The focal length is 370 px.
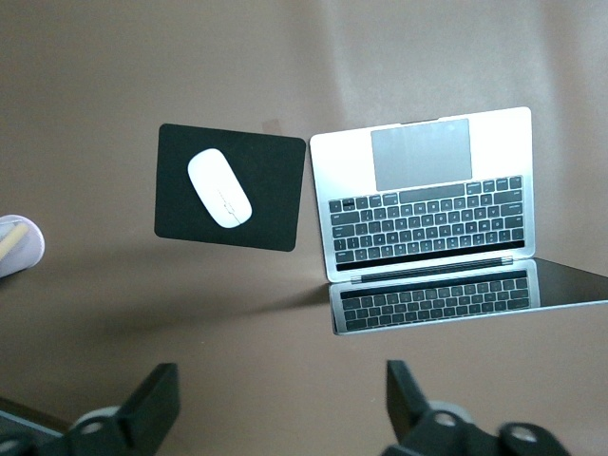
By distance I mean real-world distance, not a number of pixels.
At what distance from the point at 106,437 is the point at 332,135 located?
0.456 metres

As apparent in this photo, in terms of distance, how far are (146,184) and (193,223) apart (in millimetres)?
86

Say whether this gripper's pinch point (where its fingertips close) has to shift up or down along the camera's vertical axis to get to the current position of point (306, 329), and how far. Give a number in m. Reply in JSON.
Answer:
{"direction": "down", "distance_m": 0.085}

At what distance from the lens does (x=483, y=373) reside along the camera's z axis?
1.849 ft

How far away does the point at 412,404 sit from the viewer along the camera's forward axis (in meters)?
0.116

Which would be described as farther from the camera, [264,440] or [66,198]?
[264,440]

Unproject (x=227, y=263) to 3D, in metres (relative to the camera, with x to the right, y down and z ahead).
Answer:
(-0.117, 0.046, 0.542)

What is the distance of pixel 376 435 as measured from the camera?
0.585 metres

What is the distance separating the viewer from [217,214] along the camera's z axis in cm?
51.1

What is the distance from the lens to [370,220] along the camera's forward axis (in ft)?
1.718

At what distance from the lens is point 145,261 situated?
0.543 m

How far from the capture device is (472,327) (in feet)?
1.809

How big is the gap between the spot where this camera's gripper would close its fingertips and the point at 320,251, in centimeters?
37.5

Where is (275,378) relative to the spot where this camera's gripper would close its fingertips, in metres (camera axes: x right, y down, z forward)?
(-0.038, 0.166, 0.408)

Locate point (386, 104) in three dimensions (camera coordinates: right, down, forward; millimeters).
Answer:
(108, -173, 501)

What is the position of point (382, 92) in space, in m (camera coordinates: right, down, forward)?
(0.102, -0.189, 0.498)

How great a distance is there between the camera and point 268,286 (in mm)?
547

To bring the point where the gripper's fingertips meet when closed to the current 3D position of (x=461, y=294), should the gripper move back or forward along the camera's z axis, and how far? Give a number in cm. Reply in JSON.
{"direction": "forward", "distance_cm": 25.9}

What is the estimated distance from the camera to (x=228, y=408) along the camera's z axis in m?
0.582

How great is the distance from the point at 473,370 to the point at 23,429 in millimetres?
687

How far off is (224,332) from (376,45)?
1.518 feet

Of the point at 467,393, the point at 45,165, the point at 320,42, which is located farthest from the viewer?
the point at 467,393

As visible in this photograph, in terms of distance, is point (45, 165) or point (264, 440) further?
point (264, 440)

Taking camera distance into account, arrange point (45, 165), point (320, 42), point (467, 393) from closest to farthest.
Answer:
point (320, 42)
point (45, 165)
point (467, 393)

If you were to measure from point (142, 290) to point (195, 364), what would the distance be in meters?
0.141

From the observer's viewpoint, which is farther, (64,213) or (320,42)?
(64,213)

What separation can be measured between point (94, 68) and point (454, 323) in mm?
629
